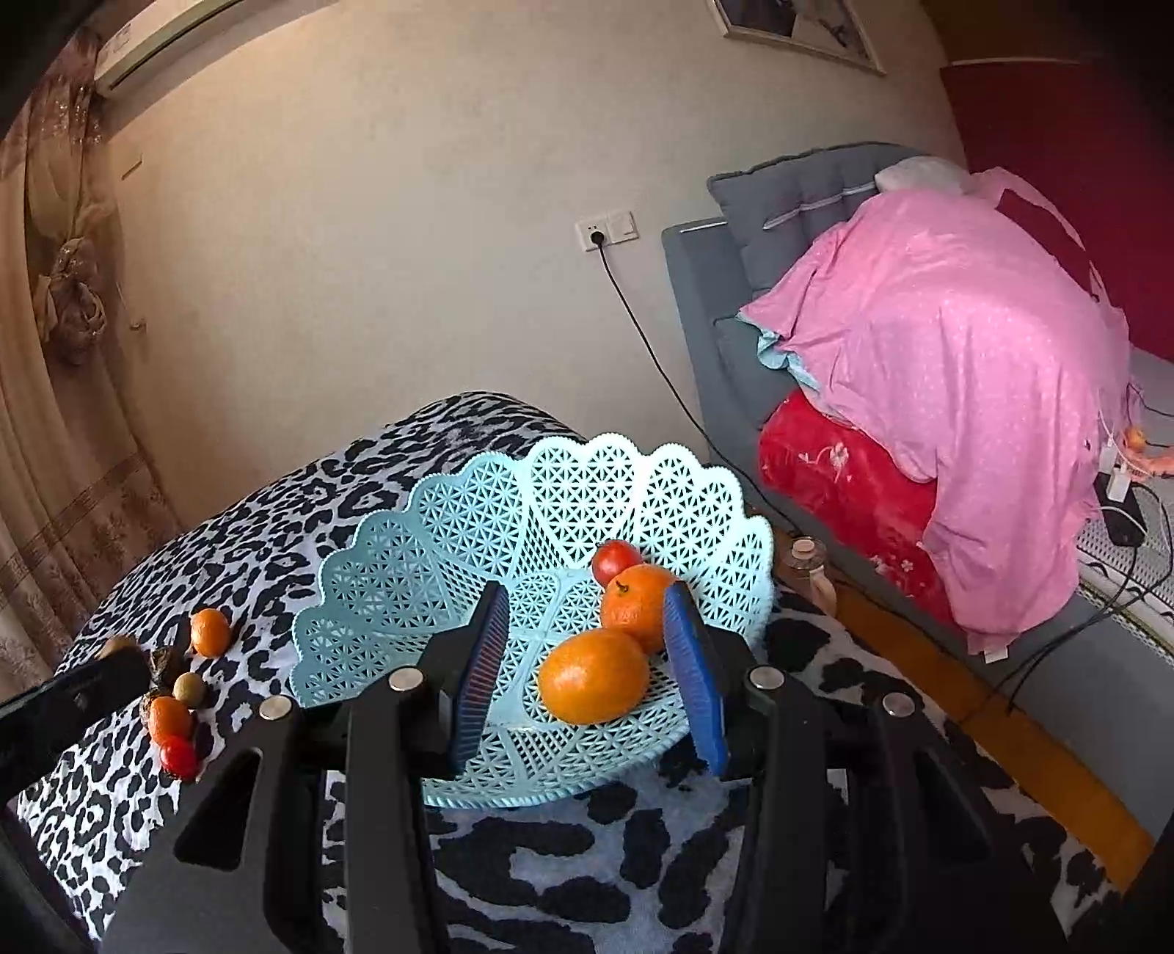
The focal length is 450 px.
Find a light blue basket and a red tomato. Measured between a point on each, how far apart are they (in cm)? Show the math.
Light blue basket: pixel (523, 525), depth ≈ 27.4 cm
Red tomato: pixel (613, 558), depth ≈ 22.0 cm
Offset across the image ≈ 5.2 cm
Depth offset = 27.4 - 22.0 = 5.4 cm
Distance = sqrt(offset across the image^2 + depth offset^2) = sqrt(5.2^2 + 5.4^2) = 7.5 cm
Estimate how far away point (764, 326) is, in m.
1.049
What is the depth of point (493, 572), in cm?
26.1
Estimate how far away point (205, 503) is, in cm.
101.7
